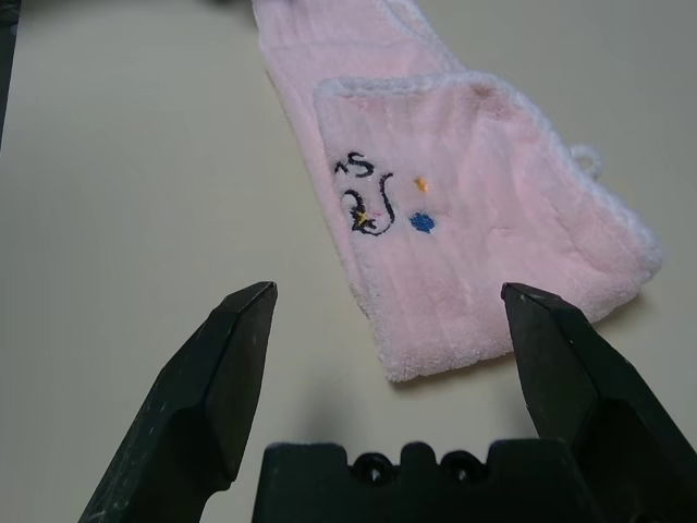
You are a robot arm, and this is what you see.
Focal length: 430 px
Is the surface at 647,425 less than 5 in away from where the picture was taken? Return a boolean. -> true
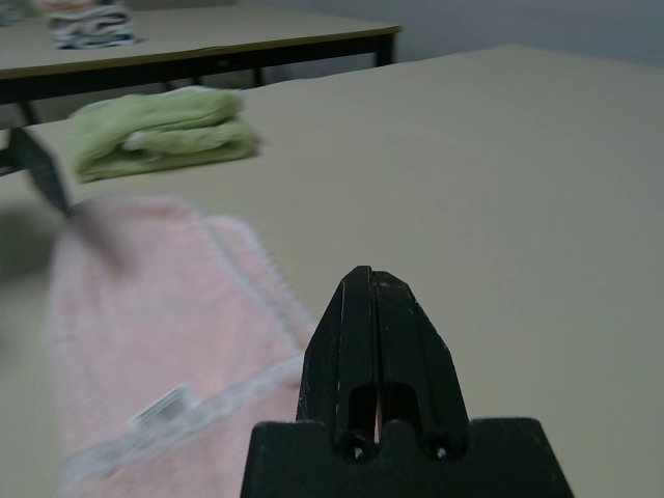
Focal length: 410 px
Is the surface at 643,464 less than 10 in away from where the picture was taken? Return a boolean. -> true
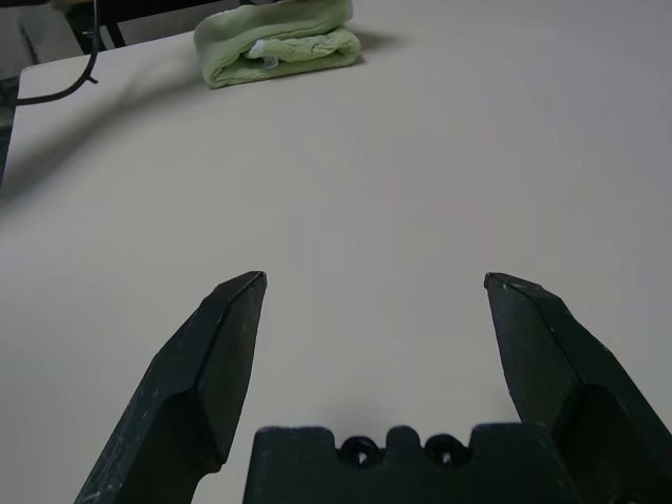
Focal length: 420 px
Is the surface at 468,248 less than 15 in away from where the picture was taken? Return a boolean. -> true
